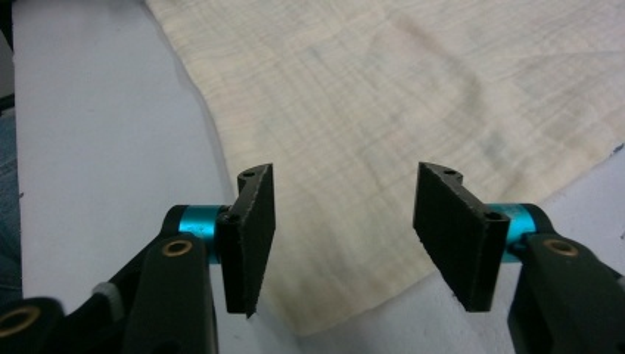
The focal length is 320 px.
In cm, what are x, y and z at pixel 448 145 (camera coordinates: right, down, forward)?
(6.5, -1.5, 15.3)

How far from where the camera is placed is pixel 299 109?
0.176m

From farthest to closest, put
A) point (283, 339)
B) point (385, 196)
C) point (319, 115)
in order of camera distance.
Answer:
point (319, 115) > point (385, 196) > point (283, 339)

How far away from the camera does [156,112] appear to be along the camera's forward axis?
18.8 cm

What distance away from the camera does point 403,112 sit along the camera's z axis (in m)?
0.167

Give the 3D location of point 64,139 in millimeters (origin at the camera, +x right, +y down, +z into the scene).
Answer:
(-146, -22, 187)

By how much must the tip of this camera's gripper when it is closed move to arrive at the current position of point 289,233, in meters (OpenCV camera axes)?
(-0.018, 0.018, 0.026)

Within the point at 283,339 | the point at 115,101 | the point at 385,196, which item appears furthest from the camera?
the point at 115,101

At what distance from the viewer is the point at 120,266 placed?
0.140m

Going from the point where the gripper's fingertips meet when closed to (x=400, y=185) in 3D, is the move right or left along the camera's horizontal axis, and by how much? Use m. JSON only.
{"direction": "right", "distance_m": 0.031}

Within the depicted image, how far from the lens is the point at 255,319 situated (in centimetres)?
12.2

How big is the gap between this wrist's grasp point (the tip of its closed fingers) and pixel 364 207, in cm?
3.3

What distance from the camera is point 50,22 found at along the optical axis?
0.259 meters

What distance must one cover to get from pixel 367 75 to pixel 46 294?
189mm

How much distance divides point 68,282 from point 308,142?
0.411ft

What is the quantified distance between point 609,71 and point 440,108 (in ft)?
0.298

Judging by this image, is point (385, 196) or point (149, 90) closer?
point (385, 196)

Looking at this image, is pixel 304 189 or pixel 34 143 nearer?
pixel 304 189

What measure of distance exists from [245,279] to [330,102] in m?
0.126

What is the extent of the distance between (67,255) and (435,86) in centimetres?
20.1

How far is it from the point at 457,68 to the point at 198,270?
0.176 meters

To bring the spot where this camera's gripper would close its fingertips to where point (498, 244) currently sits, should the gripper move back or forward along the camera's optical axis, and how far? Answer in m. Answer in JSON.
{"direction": "back", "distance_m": 0.044}

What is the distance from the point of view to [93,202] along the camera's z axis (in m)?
0.160

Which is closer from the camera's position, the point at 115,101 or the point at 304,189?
the point at 304,189

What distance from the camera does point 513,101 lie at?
0.534ft

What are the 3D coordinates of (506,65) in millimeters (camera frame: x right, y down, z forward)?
(108, -62, 176)

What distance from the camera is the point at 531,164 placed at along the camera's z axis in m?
0.142
